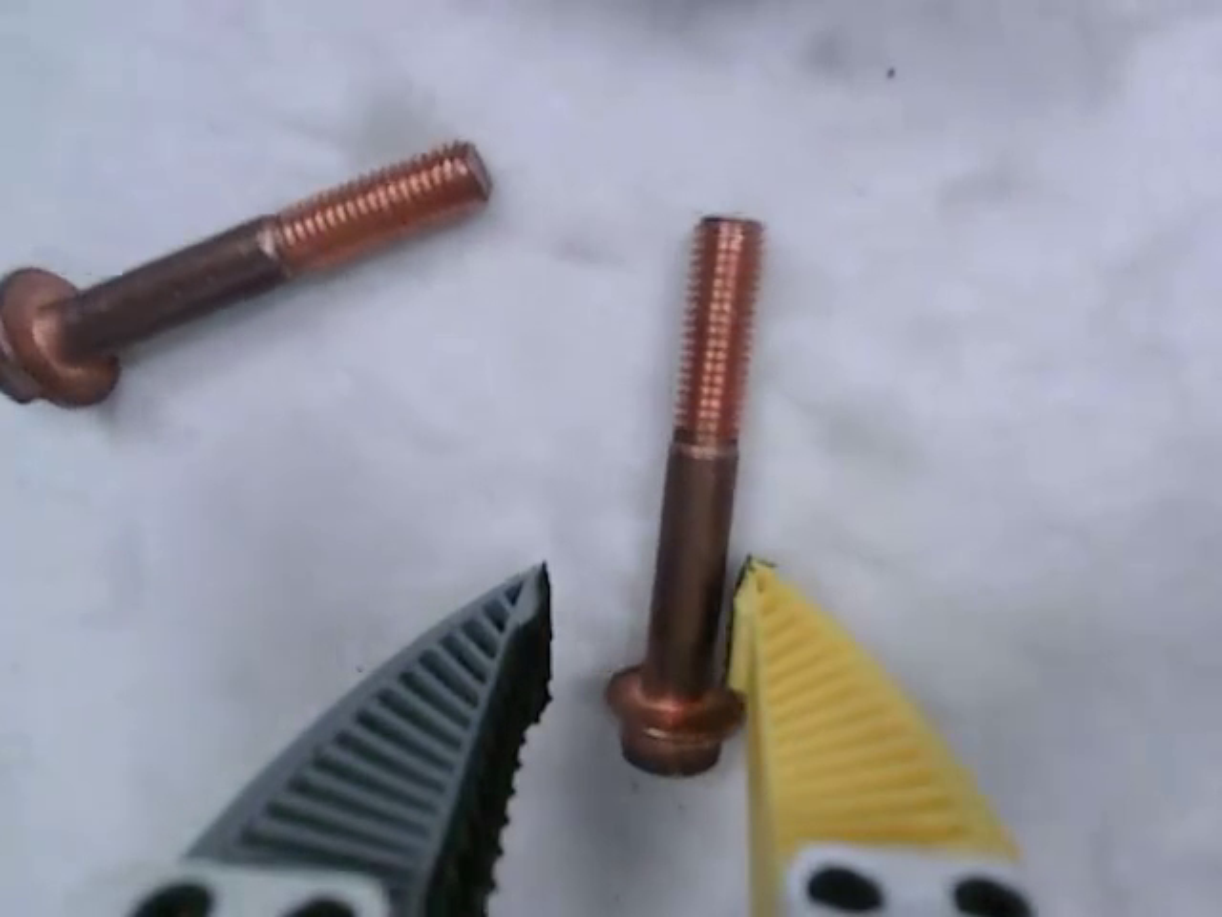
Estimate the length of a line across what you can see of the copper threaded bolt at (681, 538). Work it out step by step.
Real size ≈ 7.4 cm
Endpoints: (671, 775), (695, 231)
Size in the image = sqrt((695 - 671)^2 + (775 - 231)^2) = 545 px
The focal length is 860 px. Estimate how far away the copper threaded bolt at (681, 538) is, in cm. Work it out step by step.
Depth = focal length * real size / size in the image = 860 * 7.4 / 545 = 11.7 cm
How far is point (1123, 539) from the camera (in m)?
0.119
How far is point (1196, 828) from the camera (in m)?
0.128
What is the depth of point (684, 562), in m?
0.115
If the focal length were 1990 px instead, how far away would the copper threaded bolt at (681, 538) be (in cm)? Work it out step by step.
Depth = focal length * real size / size in the image = 1990 * 7.4 / 545 = 27.0 cm
